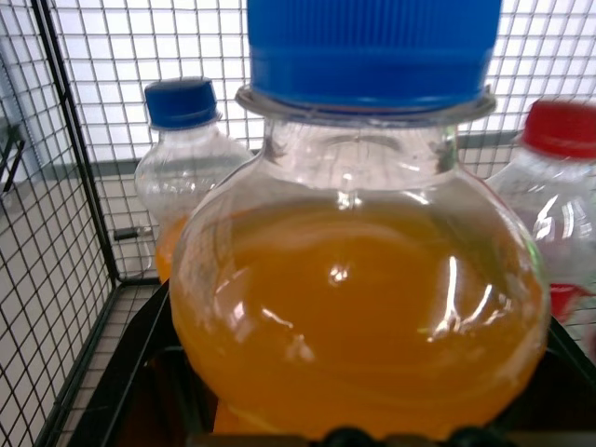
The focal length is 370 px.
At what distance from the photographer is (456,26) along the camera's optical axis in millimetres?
55

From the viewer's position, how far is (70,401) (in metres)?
0.206

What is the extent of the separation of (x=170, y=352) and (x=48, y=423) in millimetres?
191

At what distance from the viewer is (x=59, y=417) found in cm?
19.8

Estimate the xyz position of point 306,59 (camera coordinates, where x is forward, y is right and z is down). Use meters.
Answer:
(0.061, 0.001, -0.028)

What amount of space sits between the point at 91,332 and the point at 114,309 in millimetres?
23

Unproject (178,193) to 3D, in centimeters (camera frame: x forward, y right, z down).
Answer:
(17.6, -5.7, -1.5)

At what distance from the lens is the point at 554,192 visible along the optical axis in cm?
14.4

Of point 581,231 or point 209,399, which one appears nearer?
point 209,399

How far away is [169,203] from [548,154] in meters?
0.164

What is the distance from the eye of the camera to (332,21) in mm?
56

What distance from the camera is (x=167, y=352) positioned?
0.064m

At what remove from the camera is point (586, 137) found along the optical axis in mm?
133

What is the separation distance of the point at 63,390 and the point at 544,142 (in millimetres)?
273

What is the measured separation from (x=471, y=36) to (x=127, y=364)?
0.076 metres

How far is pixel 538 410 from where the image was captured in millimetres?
68

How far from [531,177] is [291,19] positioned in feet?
0.422

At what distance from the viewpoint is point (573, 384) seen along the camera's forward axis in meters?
0.062

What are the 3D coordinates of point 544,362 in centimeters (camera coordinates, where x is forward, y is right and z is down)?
(6.7, 4.6, 2.6)

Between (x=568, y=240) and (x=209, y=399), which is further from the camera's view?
(x=568, y=240)

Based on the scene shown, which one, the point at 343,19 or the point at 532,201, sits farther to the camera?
the point at 532,201
